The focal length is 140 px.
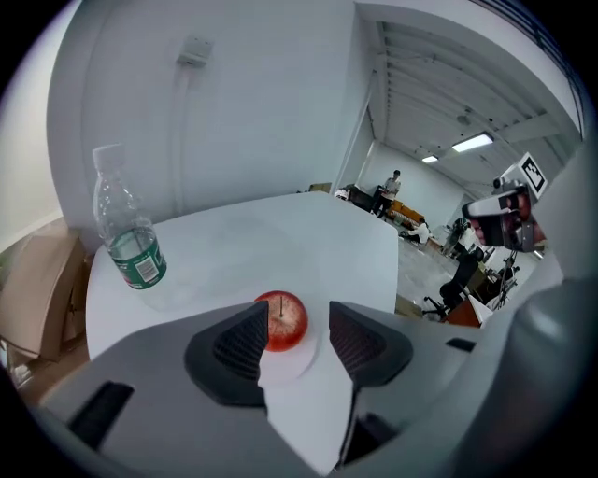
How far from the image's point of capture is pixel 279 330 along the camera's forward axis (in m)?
0.145

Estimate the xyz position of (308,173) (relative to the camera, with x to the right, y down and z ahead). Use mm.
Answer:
(77, -520, 1077)

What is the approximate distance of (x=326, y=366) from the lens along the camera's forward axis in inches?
6.48

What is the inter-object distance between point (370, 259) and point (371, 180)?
572.5 centimetres

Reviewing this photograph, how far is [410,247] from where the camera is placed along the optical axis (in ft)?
12.338

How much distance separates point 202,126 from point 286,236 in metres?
0.444

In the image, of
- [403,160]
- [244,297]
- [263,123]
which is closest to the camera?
[244,297]

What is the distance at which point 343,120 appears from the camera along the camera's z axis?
3.726 ft

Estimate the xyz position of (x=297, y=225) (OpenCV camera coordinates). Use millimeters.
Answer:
(-6, -40, 471)

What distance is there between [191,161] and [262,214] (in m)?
0.299

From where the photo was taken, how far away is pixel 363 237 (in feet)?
1.746

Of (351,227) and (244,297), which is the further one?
(351,227)

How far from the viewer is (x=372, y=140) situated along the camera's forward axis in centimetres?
405.0

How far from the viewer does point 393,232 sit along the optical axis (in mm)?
690

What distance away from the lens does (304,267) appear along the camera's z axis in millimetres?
322

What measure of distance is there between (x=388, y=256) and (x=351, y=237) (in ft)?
0.504

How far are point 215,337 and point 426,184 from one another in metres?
6.771

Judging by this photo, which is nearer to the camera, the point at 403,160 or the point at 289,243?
the point at 289,243

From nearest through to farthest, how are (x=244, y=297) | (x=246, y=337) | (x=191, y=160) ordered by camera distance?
(x=246, y=337), (x=244, y=297), (x=191, y=160)

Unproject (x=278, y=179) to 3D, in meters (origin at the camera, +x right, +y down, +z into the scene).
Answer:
(-0.122, -0.348, 0.807)

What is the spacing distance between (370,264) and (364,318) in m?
0.384

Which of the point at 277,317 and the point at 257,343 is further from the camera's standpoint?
the point at 277,317

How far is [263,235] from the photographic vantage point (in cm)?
37.7
